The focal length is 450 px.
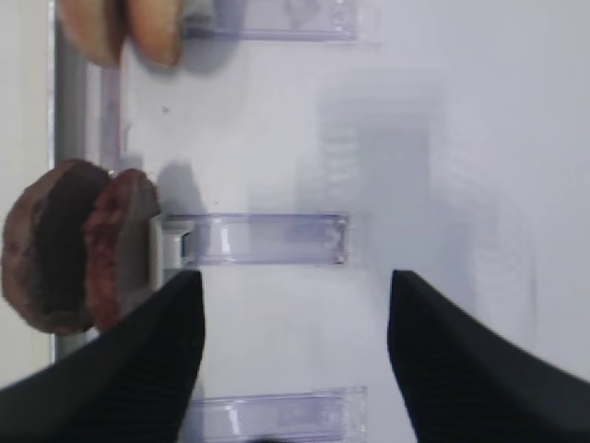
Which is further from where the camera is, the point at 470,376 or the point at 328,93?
the point at 328,93

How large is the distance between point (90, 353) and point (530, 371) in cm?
7.3

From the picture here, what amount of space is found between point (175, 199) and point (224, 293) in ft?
0.23

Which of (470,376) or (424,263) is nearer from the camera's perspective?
(470,376)

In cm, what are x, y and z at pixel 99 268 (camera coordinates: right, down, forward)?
(-8.9, 2.7, 20.4)

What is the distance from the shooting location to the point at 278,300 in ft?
1.02

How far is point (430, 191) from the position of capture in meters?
0.31

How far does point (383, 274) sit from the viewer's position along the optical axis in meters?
0.31

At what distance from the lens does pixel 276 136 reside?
29.8cm

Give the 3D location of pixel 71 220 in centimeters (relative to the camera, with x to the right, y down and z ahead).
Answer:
(-10.9, 0.6, 21.8)

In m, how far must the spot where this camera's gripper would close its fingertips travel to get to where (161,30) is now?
0.15

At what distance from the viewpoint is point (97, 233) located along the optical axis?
0.20m

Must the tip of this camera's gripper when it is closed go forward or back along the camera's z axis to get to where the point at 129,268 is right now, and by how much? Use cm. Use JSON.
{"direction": "forward", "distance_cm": 10.0}

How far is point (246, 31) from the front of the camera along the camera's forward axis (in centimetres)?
28.9

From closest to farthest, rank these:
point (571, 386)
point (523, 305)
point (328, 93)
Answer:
point (571, 386), point (328, 93), point (523, 305)

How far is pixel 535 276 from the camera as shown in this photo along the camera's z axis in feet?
1.05

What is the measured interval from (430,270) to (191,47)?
21.8 centimetres

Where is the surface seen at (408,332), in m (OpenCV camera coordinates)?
(0.026, 0.029, 0.105)

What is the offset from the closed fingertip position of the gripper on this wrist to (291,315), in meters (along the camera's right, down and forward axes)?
(-0.004, 0.049, 0.189)

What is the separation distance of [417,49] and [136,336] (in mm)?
272

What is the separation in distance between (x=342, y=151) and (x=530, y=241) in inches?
5.77

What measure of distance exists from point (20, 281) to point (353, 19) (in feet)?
0.79

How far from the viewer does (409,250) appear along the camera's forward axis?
312mm

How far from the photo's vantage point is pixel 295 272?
12.14 inches

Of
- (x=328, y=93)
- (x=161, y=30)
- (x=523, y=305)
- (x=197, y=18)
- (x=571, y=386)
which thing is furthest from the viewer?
(x=523, y=305)

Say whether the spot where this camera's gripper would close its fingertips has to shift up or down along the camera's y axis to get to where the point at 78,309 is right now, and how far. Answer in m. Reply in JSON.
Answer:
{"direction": "down", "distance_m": 0.028}

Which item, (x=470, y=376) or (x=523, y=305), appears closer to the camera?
(x=470, y=376)
